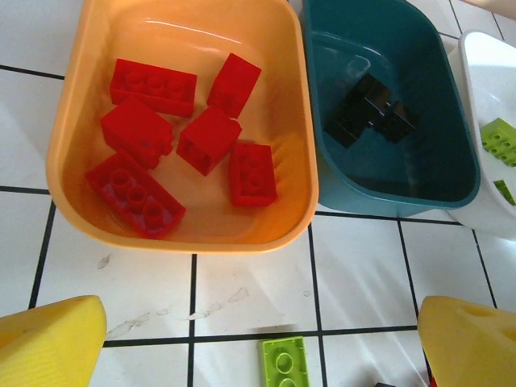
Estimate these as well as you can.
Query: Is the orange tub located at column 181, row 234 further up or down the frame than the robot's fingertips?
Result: Up
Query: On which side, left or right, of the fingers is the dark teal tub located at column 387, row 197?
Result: Right
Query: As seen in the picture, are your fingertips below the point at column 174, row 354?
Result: No
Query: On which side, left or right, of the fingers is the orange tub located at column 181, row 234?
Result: Left
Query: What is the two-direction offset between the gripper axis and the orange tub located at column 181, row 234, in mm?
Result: Left: 58 millimetres, down: 60 millimetres
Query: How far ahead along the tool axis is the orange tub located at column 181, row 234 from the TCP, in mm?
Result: Roughly 133 millimetres
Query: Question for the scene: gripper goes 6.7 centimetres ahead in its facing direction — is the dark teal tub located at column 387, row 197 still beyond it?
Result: Yes
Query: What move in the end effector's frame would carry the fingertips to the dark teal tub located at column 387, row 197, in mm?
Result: Right: 94 millimetres, down: 33 millimetres, forward: 140 millimetres
